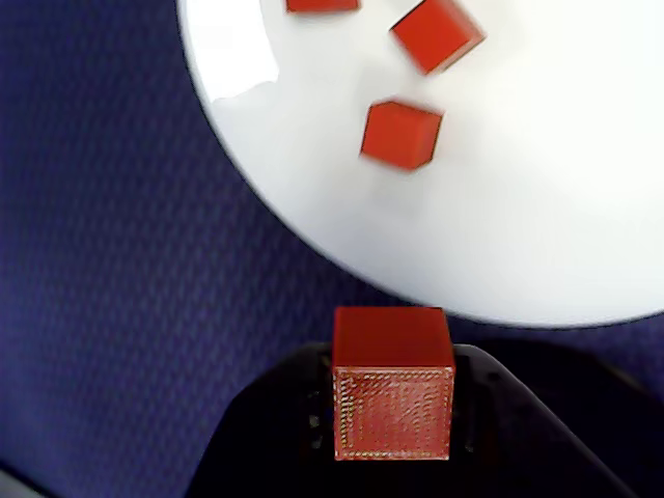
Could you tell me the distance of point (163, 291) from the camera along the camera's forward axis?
0.796ft

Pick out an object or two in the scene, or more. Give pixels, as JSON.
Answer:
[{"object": "red cube", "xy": [393, 398]}]

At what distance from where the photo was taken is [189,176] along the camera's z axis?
0.227 m

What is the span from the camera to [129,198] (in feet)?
0.781

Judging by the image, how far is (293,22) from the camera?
209mm

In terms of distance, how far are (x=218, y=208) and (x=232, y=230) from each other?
11 mm

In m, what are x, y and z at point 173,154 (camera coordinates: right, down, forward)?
(-0.085, -0.039, 0.227)

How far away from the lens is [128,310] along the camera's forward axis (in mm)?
252

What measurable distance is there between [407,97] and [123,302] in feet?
0.536

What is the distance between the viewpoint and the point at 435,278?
0.701 ft

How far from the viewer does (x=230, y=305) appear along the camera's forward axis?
0.767ft

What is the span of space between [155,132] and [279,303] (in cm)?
9.2

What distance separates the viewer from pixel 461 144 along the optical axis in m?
0.207

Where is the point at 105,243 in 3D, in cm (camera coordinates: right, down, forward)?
(-13.0, -0.1, 24.8)

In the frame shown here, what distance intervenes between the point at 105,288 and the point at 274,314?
0.096 m
